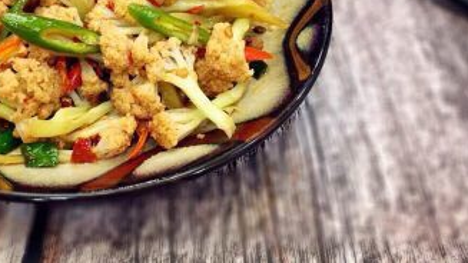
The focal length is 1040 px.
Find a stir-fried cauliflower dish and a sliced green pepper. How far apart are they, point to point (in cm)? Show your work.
Stir-fried cauliflower dish: at (78, 19), depth ≈ 49.6 cm
Sliced green pepper: at (52, 33), depth ≈ 48.5 cm
Gap in the image plane ≈ 1.3 cm
Depth gap = 49.6 - 48.5 = 1.1 cm
Distance = √(gap in the image plane² + depth gap²) = √(1.3² + 1.1²) = 1.7 cm
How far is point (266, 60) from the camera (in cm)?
50.3
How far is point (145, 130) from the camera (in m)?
0.478
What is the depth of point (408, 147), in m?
0.557
